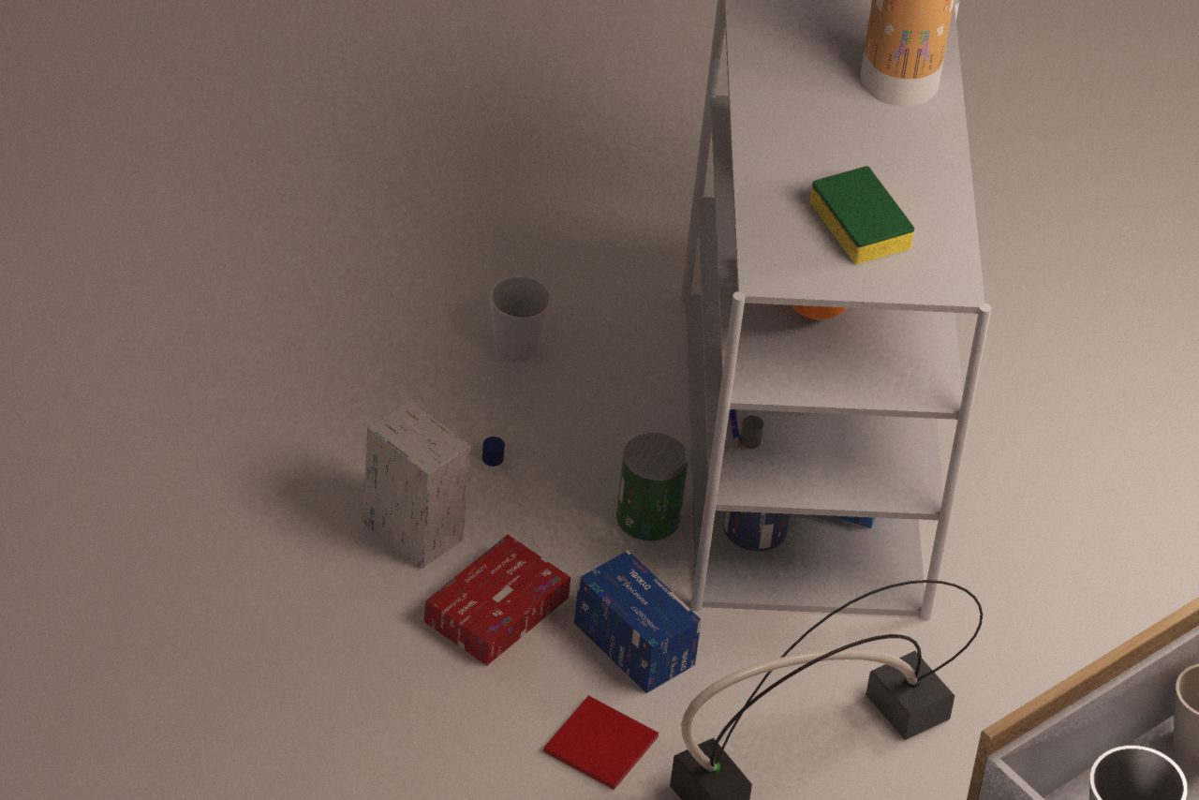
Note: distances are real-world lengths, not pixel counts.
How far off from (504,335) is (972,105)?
780 mm

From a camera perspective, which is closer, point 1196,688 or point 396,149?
point 1196,688

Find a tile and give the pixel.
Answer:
[600,742]

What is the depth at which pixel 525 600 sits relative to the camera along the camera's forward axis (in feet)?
16.277

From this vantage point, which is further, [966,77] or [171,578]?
[966,77]

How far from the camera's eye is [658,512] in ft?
16.571

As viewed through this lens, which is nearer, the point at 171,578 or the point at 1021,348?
the point at 171,578

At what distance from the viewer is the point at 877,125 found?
487.7 centimetres

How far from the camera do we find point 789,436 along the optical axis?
4.985 metres

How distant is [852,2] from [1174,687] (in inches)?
42.75

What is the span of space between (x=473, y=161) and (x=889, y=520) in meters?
0.761

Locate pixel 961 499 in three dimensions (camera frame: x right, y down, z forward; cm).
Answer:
(42.2, 11.6, 517.3)

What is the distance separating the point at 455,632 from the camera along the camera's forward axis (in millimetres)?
4944

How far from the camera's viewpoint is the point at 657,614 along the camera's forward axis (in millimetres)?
4906

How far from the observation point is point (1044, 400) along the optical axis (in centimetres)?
529.7

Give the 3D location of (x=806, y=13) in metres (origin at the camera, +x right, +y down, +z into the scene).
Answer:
(0.234, -0.435, 4.999)

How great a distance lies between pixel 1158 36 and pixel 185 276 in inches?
52.94

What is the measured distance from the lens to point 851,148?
4847 millimetres
